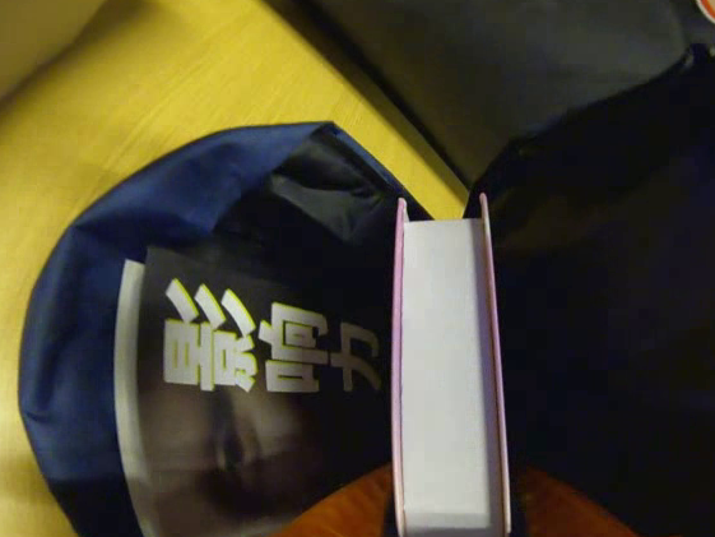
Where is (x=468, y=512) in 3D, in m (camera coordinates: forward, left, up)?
(0.093, -0.026, -0.078)

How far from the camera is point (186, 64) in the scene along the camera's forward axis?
0.765 ft

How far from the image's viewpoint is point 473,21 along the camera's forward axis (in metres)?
0.262

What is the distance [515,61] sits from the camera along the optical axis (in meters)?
0.288

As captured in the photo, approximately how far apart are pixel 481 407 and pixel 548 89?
329 mm

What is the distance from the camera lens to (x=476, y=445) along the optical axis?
104 millimetres

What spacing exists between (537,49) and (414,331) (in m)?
0.293

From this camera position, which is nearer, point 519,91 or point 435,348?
point 435,348

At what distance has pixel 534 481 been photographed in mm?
108

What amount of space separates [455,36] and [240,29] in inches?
6.94

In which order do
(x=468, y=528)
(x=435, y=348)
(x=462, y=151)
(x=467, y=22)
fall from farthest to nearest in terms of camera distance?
(x=462, y=151), (x=467, y=22), (x=435, y=348), (x=468, y=528)

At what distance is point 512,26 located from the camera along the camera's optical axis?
25.5cm

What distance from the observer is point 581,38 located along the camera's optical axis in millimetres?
242

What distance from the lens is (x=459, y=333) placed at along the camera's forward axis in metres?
0.126

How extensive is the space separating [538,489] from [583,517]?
0.077 ft

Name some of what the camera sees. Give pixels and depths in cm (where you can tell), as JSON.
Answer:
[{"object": "pink-covered book", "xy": [444, 382], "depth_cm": 11.8}, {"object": "dark-covered book", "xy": [223, 393]}, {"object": "yellow wooden table", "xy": [209, 73], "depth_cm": 24.9}, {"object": "open blue schoolbag", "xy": [91, 292]}, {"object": "white bookshelf", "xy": [32, 10]}]

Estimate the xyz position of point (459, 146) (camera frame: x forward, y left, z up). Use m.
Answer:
(0.418, -0.105, 0.153)
